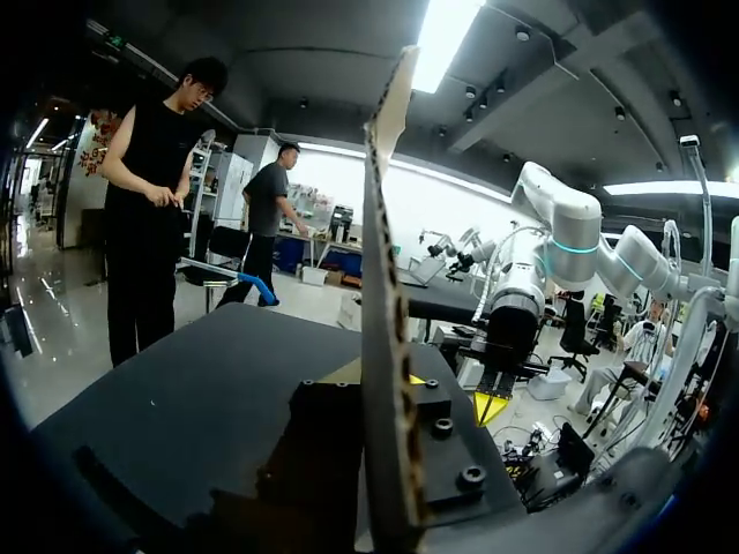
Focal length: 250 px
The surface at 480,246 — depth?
I'd estimate 4.7 feet.
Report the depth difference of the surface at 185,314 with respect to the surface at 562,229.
Something like 5.1 feet.
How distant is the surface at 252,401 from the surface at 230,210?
Estimated: 13.2 feet.
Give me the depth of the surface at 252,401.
Depth: 1.1 feet.
